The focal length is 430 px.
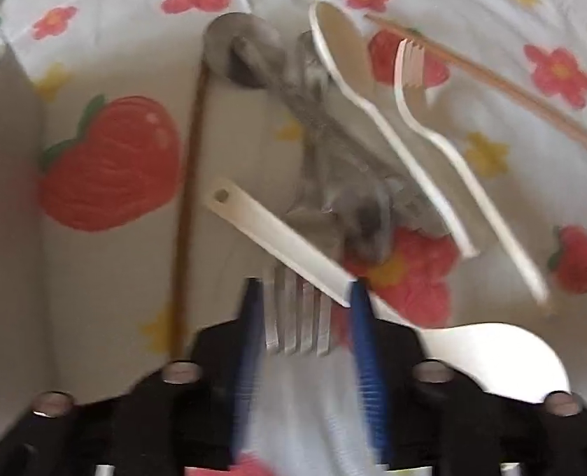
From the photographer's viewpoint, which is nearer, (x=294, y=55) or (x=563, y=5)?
(x=294, y=55)

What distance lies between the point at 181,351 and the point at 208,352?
0.258 feet

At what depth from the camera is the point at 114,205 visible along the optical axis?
18.6cm

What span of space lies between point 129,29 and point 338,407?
239 mm

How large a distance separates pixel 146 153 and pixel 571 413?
0.195 metres

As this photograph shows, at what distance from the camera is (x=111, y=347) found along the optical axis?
6.39 inches

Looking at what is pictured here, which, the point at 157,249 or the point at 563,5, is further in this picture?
the point at 563,5

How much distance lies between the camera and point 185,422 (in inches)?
2.92

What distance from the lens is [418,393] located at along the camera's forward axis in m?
0.077

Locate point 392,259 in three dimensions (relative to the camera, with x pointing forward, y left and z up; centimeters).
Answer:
(17.7, -4.1, -1.0)

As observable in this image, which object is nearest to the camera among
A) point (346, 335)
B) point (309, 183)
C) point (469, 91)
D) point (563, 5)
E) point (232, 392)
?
point (232, 392)

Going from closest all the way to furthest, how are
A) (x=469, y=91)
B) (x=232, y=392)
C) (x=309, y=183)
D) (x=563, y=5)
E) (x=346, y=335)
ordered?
(x=232, y=392) < (x=346, y=335) < (x=309, y=183) < (x=469, y=91) < (x=563, y=5)

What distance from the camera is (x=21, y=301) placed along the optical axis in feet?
0.475

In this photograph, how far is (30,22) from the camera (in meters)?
0.241

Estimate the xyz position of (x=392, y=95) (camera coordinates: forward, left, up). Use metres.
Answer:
(0.211, -0.051, 0.073)

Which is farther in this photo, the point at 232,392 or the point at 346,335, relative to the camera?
the point at 346,335

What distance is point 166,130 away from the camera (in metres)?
0.202

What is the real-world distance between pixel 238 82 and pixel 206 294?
0.366 feet

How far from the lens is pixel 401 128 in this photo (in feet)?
0.664

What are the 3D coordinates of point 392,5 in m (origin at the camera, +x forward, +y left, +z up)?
(0.240, -0.063, 0.147)

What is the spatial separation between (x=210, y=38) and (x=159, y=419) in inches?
7.91

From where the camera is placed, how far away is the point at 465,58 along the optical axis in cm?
22.3

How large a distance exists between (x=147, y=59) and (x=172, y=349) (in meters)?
0.160
